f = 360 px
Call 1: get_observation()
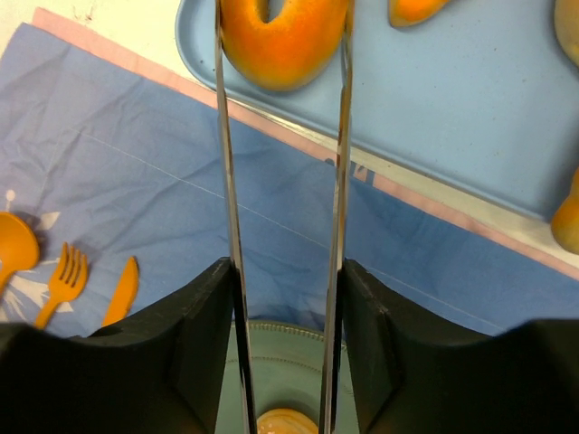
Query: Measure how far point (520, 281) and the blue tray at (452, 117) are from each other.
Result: Approx. 11.3 cm.
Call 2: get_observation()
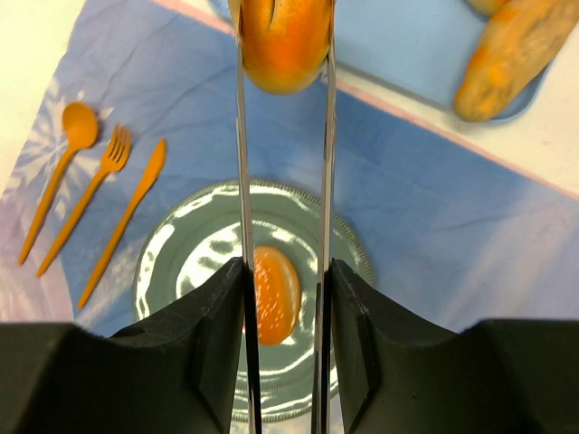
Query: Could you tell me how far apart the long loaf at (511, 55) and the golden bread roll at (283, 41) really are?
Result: Approx. 19.6 cm.
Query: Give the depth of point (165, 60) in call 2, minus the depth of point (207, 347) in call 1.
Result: 23.2 cm.
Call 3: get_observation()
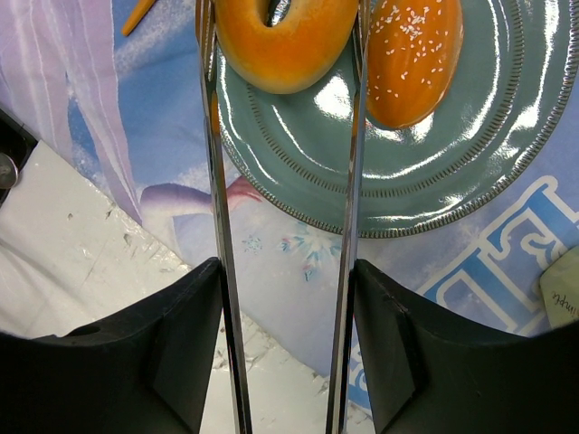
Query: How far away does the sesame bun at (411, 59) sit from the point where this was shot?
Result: Approx. 18.3 cm.
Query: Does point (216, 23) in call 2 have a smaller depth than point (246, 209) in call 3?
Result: No.
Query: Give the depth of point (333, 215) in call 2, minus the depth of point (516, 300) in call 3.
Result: 6.5 cm.
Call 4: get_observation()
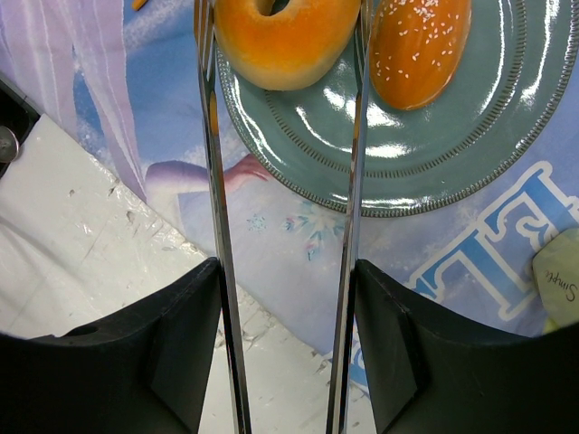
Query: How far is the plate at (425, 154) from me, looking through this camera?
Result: Approx. 24.1 cm.
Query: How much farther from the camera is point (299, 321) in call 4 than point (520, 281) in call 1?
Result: 6.5 cm.
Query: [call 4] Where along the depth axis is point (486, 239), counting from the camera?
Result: Approx. 25.7 cm.
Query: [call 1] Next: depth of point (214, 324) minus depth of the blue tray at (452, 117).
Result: Approx. -10.5 cm.
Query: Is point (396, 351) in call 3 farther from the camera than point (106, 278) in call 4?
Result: No.
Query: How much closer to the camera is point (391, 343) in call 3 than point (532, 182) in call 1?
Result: 12.9 cm.
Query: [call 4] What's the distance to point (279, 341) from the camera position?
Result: Approx. 29.9 cm.
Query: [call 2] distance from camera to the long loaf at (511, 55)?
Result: Approx. 25.7 cm.
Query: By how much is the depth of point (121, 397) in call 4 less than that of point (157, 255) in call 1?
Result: 17.6 cm.
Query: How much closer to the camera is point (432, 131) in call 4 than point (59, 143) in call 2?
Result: 10.7 cm.
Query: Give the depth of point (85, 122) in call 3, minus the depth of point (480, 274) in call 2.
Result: -4.4 cm.
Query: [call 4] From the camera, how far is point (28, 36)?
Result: Approx. 26.2 cm.
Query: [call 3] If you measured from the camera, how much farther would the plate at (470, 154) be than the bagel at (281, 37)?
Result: Approx. 4.5 cm.
